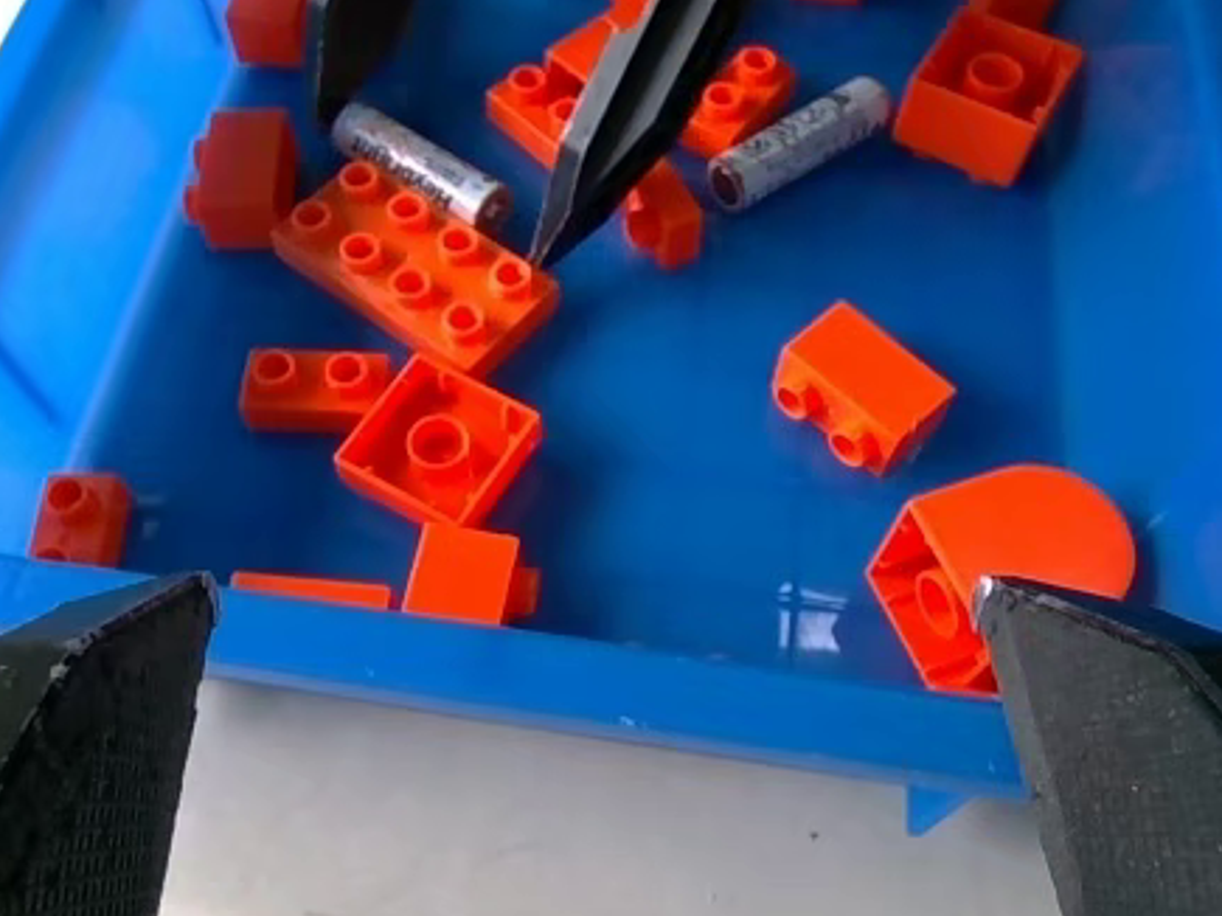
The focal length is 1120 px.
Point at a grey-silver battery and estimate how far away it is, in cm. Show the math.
Location: (818, 130)
Edges: (714, 192), (887, 92)
Size in pixels = sqrt((887 - 714)^2 + (192 - 92)^2) = 200 px
Actual size ≈ 4.5 cm
Distance = focal length * actual size / size in pixels = 1120 * 4.5 / 200 = 25.2 cm
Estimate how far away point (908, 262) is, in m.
0.238
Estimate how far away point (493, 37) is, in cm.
27.3
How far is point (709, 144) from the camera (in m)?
0.249
